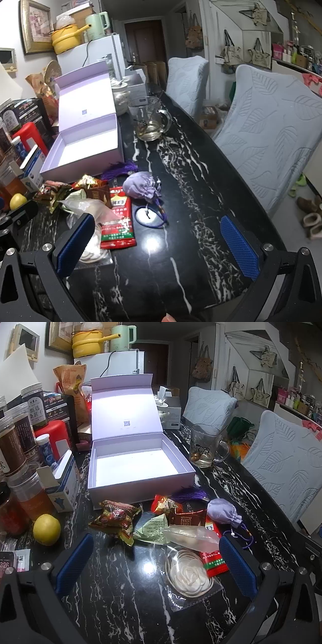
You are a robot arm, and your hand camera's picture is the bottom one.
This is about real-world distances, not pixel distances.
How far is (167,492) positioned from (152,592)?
203 mm

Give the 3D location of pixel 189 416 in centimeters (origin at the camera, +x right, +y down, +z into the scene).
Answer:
(19.7, -44.4, 94.7)

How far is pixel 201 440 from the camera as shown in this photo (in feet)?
1.232

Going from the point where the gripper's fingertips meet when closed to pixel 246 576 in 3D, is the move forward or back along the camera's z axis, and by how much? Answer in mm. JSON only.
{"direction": "back", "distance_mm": 66}

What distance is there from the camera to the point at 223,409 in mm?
695

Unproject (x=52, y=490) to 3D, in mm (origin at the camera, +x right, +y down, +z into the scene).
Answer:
(-207, 12, 236)

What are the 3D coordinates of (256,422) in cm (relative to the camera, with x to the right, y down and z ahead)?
(146.2, -93.3, 185.1)

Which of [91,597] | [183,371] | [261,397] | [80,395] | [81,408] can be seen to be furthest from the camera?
[183,371]

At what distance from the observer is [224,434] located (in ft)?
7.190

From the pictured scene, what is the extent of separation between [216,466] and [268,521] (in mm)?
229

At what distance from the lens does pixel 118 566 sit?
0.209 metres

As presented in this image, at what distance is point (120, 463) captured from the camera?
421 millimetres

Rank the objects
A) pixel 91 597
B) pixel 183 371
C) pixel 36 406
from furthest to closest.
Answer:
1. pixel 183 371
2. pixel 36 406
3. pixel 91 597

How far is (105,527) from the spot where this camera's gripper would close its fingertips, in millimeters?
122

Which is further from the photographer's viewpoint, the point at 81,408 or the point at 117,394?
the point at 117,394

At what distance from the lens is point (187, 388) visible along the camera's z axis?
109.39 inches

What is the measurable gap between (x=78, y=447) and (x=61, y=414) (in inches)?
5.43

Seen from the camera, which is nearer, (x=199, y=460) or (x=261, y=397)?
(x=199, y=460)

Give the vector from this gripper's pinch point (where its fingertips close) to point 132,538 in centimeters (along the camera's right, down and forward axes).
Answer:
(-3.7, 4.1, 8.2)

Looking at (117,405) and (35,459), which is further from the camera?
(117,405)

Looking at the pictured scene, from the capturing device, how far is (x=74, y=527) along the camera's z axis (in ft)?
0.834

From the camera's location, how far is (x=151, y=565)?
215mm

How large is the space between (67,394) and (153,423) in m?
0.311

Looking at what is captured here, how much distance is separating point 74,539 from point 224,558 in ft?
0.831

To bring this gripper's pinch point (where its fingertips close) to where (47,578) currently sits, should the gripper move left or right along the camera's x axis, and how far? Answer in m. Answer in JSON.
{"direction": "left", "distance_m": 0.049}

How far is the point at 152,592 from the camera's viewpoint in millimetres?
180

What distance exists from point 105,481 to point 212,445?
0.291 meters
